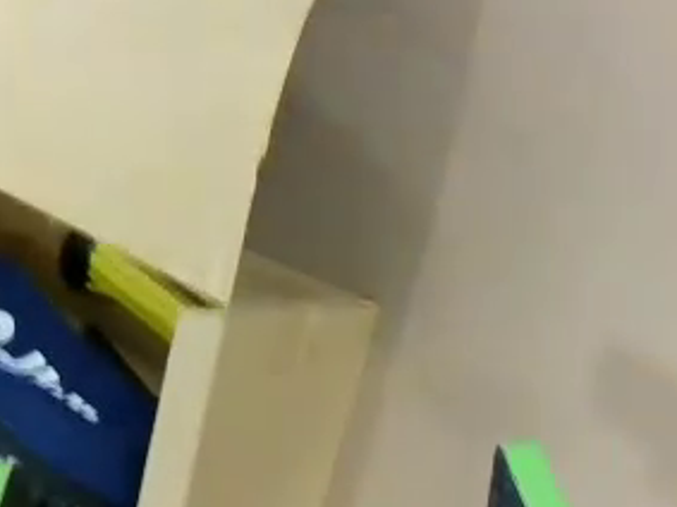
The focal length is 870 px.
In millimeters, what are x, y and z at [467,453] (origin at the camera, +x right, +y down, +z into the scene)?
(47, 72, 306)

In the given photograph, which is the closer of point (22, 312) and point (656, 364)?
point (656, 364)

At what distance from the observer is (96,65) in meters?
0.310

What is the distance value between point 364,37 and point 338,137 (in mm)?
42

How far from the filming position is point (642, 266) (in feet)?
0.887

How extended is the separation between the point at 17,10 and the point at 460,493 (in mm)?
267

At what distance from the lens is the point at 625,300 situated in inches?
10.76

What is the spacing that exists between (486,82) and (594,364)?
0.348 ft

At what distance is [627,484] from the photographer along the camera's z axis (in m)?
0.270

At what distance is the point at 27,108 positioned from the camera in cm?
33.5

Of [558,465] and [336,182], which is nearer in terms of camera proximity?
[558,465]

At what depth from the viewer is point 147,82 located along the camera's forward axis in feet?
0.960

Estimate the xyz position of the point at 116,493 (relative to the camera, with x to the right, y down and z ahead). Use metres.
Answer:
(-0.076, 0.084, 0.287)

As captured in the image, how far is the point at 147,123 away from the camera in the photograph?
29.1 cm

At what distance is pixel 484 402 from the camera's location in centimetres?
30.3

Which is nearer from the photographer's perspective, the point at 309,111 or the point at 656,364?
the point at 656,364

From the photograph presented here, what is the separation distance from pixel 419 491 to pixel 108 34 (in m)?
0.207
